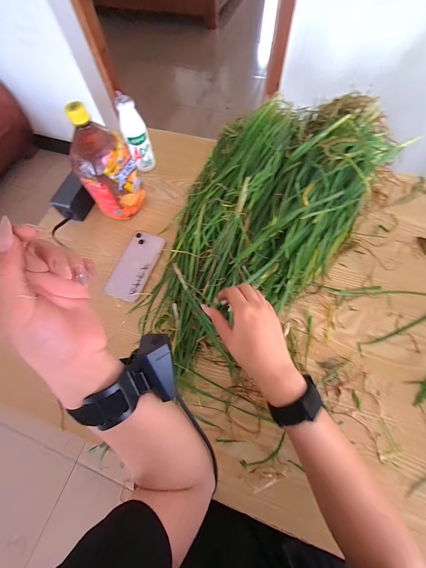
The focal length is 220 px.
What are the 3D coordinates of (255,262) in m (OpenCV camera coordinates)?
(0.074, -0.037, 0.384)

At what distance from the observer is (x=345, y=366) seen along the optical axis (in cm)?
35.7

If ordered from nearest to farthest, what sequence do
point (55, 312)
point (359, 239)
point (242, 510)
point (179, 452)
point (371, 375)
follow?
1. point (55, 312)
2. point (179, 452)
3. point (242, 510)
4. point (371, 375)
5. point (359, 239)

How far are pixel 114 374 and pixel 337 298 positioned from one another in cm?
37.9

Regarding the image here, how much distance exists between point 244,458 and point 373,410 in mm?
206

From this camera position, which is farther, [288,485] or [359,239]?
[359,239]

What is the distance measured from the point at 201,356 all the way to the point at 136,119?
1.598 ft

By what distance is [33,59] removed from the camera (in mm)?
1254

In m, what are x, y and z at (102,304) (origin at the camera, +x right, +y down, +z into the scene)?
(-0.203, 0.037, 0.408)

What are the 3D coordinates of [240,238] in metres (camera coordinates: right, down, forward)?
(0.049, -0.082, 0.400)

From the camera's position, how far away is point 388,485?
0.967ft

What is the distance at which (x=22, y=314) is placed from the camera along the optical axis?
0.148m

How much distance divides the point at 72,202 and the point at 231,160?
34.3cm

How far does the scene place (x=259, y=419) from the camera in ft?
1.100

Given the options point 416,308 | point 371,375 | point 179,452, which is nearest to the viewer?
point 179,452

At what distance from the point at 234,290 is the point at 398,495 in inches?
13.59

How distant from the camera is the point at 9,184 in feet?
4.879

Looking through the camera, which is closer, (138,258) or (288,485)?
(288,485)

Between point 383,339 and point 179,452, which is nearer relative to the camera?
point 179,452

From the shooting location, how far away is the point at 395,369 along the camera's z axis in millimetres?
353

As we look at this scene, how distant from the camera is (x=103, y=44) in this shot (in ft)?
3.535

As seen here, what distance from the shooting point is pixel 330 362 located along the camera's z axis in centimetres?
36.2

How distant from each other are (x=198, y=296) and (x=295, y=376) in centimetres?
20.5
